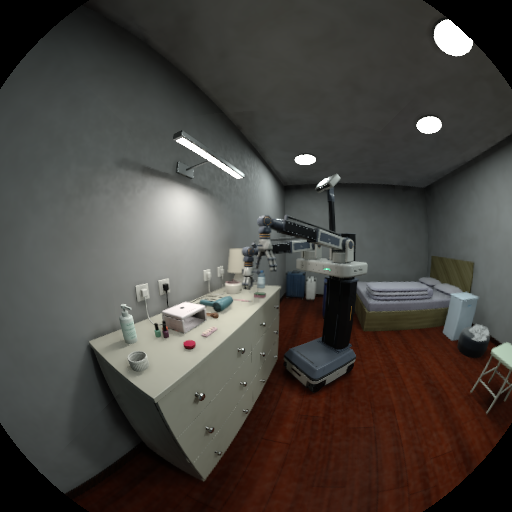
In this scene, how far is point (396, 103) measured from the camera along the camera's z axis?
3.087ft

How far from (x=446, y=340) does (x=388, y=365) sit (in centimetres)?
114.9

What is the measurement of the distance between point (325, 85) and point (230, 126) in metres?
1.060

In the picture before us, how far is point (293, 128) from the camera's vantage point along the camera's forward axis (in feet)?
5.814

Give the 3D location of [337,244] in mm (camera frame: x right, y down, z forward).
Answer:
(548, -77, 1155)

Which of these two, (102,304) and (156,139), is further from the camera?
(156,139)

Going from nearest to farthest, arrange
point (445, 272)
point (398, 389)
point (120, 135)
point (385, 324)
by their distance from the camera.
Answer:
1. point (120, 135)
2. point (398, 389)
3. point (385, 324)
4. point (445, 272)

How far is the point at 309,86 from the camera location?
1.051 metres

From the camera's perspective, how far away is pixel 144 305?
82.7cm

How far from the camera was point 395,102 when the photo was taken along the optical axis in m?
0.934

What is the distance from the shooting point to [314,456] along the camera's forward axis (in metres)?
0.582

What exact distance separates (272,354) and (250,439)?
31.08 inches

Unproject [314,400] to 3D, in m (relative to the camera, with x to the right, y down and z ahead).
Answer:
(0.468, 1.157, 1.105)

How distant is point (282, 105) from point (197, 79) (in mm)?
842

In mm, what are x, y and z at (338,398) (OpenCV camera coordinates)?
(670, 1156, 1074)

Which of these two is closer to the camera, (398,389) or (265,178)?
(398,389)

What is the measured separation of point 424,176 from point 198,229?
4123 millimetres

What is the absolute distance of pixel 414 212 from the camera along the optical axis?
3.038 m

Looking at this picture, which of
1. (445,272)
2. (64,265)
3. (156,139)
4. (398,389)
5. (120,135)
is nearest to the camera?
(64,265)

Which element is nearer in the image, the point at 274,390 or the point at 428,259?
the point at 274,390

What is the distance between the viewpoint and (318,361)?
4.284 ft

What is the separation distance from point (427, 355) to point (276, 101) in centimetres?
312.8

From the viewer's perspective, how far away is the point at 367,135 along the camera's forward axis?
1.651 meters
